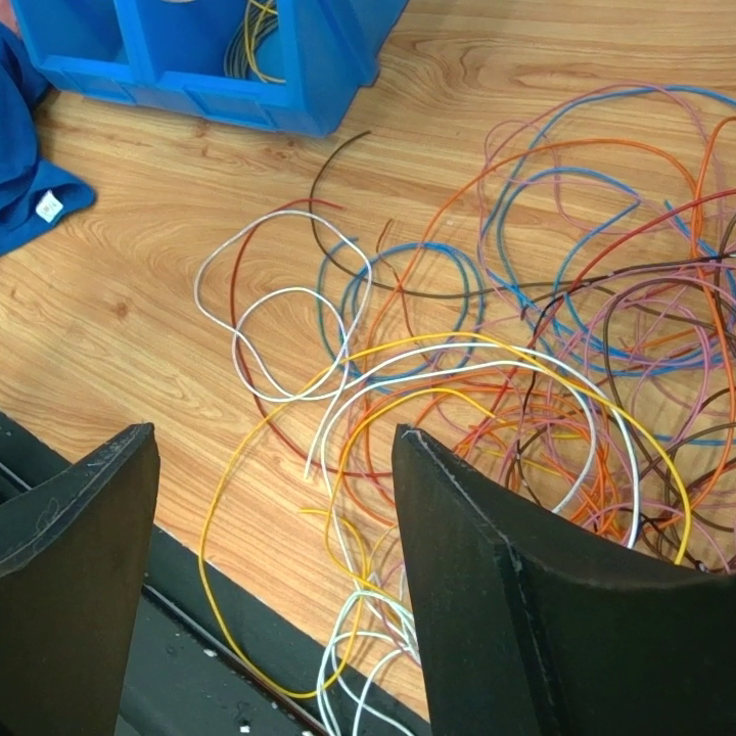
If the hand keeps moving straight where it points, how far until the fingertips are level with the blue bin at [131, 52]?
16.0 in
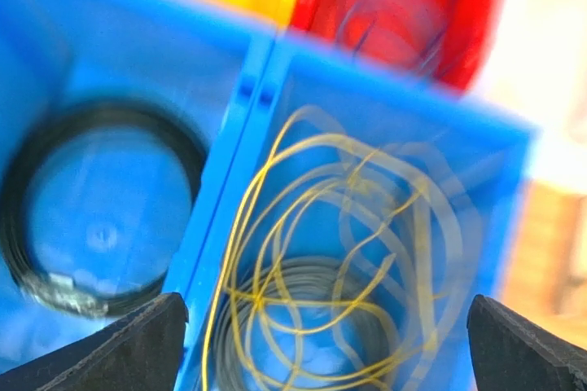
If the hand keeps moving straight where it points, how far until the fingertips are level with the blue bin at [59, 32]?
8.4 in
